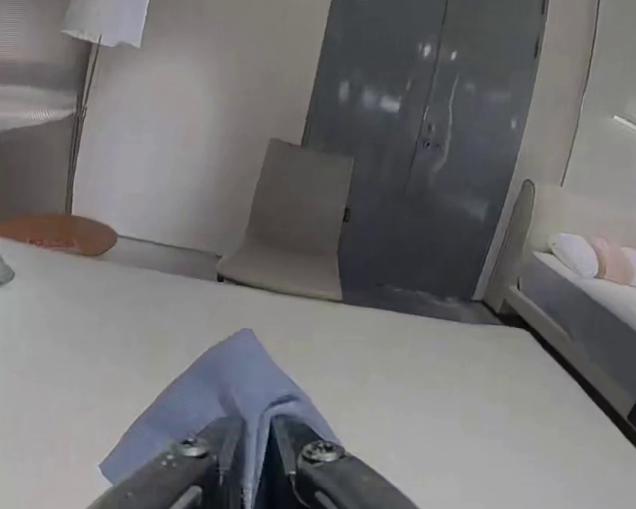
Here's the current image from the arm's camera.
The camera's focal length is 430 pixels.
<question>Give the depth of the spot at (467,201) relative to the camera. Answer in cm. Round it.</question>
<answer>About 283cm.</answer>
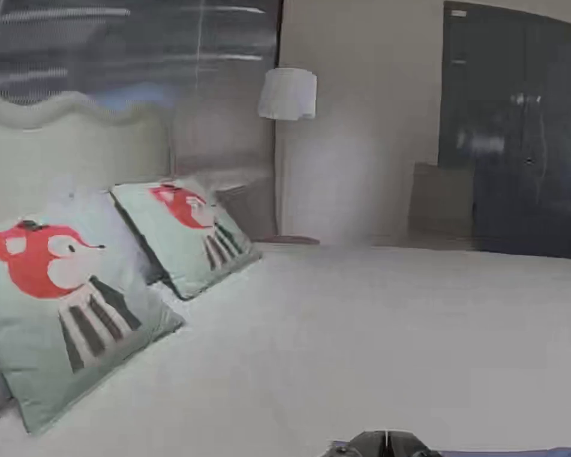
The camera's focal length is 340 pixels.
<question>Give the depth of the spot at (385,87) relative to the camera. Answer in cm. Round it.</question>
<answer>About 264cm.</answer>
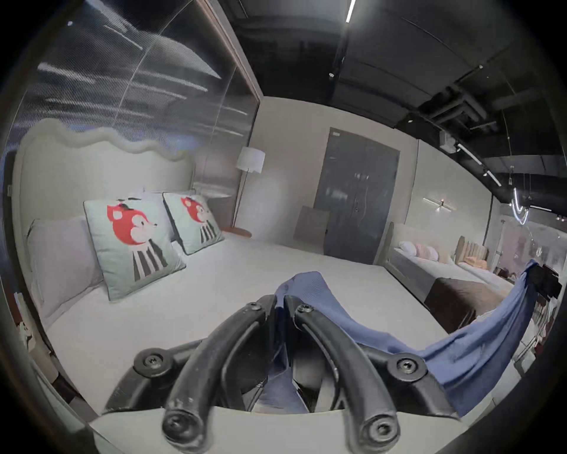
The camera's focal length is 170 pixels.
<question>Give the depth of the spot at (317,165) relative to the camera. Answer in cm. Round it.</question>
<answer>About 279cm.</answer>
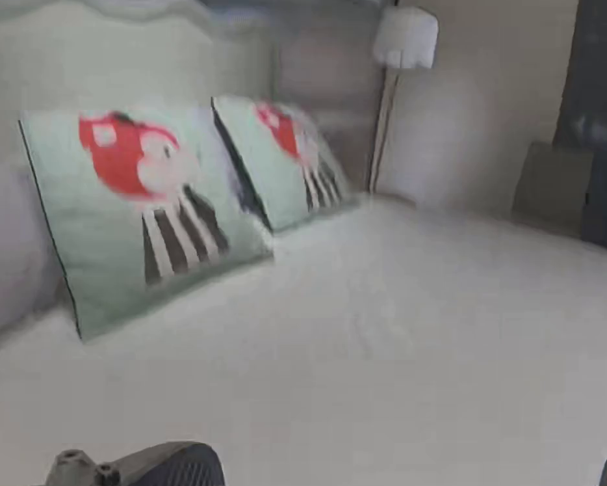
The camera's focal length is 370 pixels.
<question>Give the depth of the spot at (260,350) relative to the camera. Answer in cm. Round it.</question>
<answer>About 50cm.</answer>
